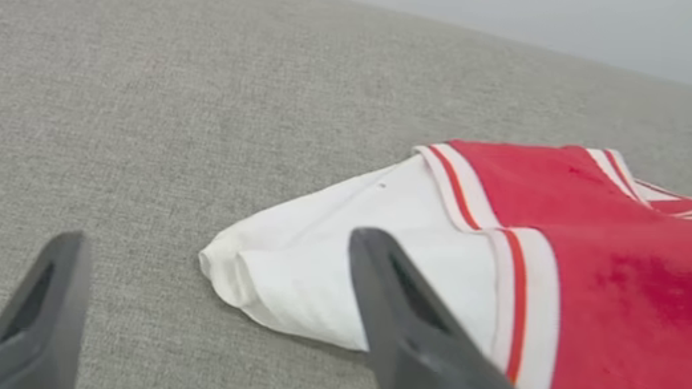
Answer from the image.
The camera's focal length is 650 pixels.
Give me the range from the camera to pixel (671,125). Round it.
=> Approx. 40 cm
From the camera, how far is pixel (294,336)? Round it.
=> Approx. 23 cm
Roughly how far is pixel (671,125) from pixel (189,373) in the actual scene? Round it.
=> Approx. 31 cm
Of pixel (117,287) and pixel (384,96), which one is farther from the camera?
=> Pixel (384,96)
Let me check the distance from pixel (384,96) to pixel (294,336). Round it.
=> Approx. 16 cm
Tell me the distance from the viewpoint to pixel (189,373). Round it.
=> Approx. 21 cm
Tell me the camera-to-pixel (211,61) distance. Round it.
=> Approx. 34 cm
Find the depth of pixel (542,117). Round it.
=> Approx. 37 cm
